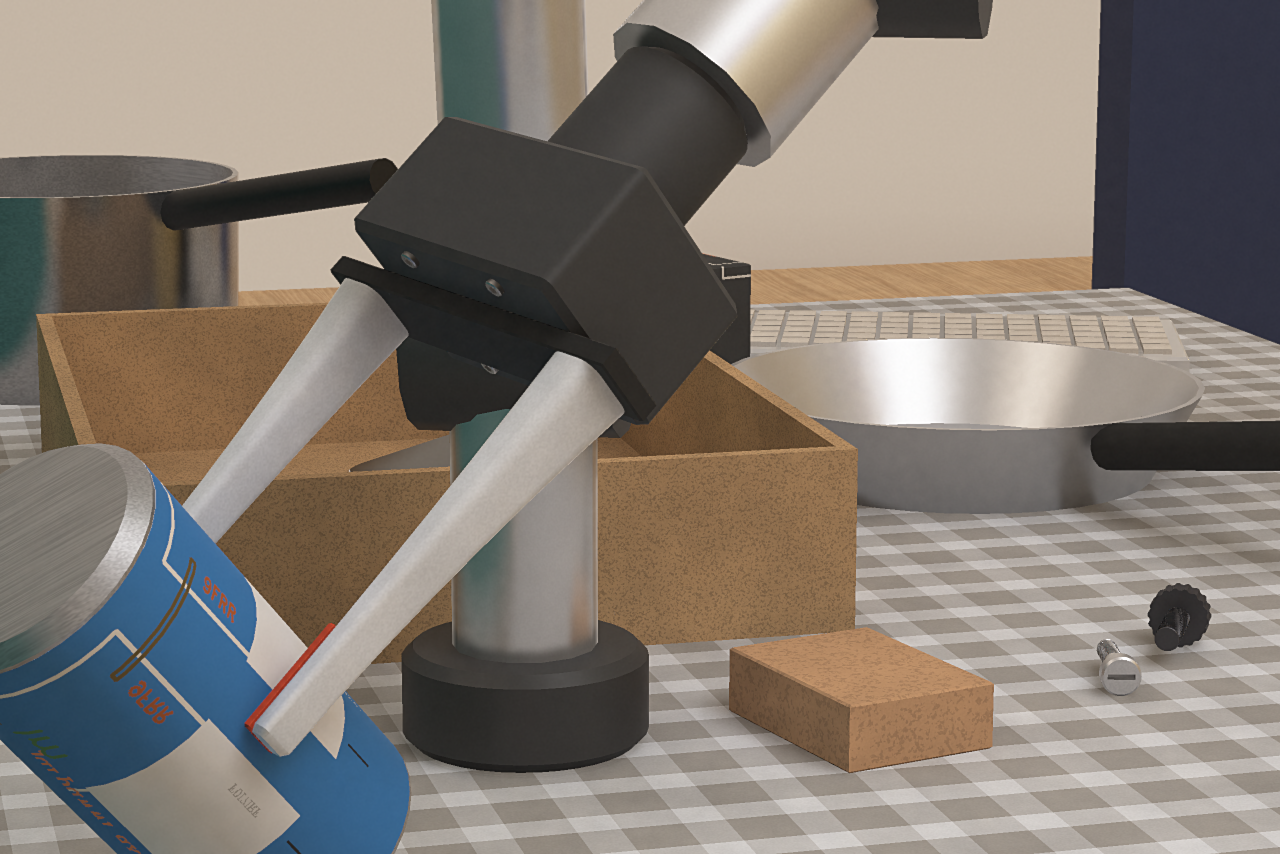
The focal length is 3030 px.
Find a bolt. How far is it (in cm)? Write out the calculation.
Pixel: (1178, 616)
Edges: (1148, 623), (1210, 607)
Apparent size = sqrt((1210 - 1148)^2 + (623 - 607)^2) = 64 px
Real size ≈ 2.5 cm
Depth = focal length * real size / apparent size = 3030 * 2.5 / 64 = 118.4 cm
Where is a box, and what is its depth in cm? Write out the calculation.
Pixel: (861, 699)
Edges: (743, 717), (987, 680)
Apparent size = sqrt((987 - 743)^2 + (717 - 680)^2) = 247 px
Real size ≈ 9.2 cm
Depth = focal length * real size / apparent size = 3030 * 9.2 / 247 = 112.9 cm
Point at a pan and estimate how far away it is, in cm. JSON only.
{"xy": [1006, 400], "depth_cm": 160.0}
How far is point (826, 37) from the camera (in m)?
0.771
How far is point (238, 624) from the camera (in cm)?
69.0
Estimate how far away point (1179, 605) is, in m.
1.194
